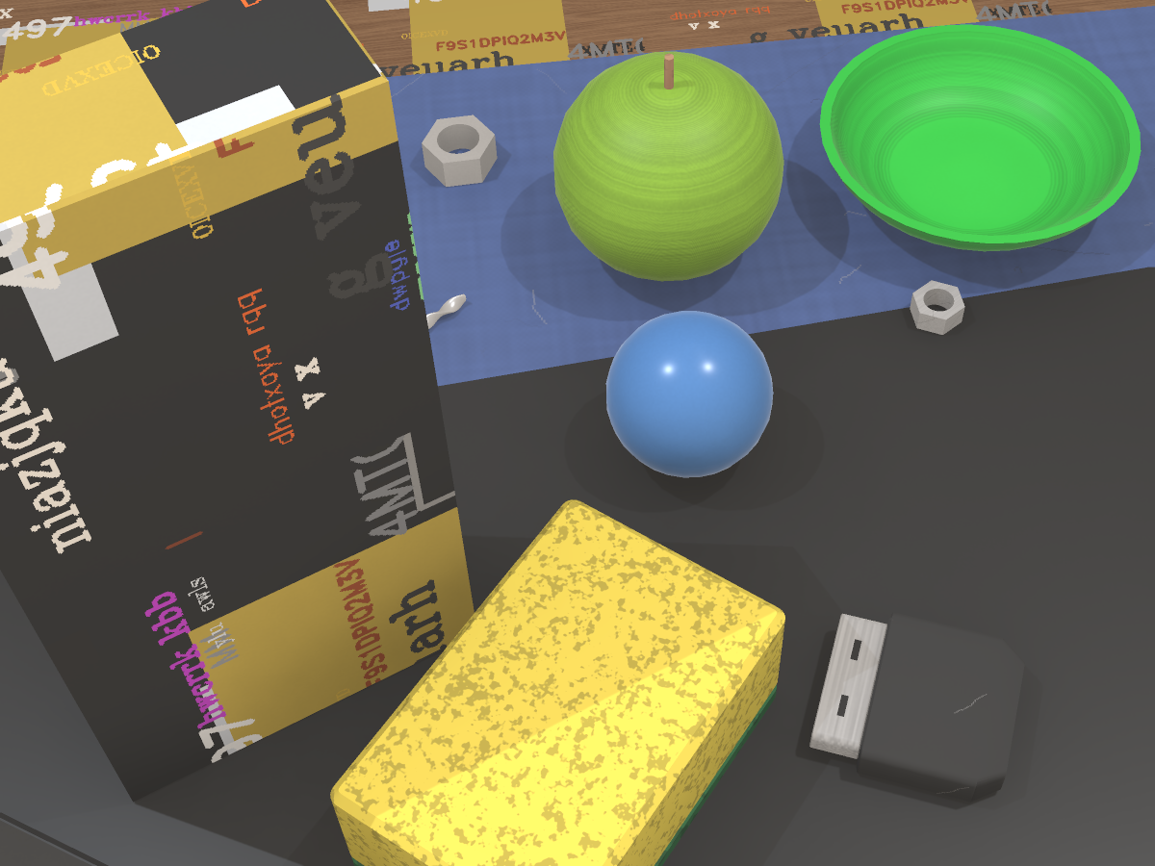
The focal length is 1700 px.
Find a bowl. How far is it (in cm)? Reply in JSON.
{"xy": [979, 137], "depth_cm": 51.4}
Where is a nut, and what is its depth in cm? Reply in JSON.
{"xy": [940, 298], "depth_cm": 47.7}
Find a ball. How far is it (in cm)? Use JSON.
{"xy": [689, 394], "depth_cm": 41.5}
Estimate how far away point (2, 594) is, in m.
0.432
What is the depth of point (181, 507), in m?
0.328
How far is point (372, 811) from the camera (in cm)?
35.2
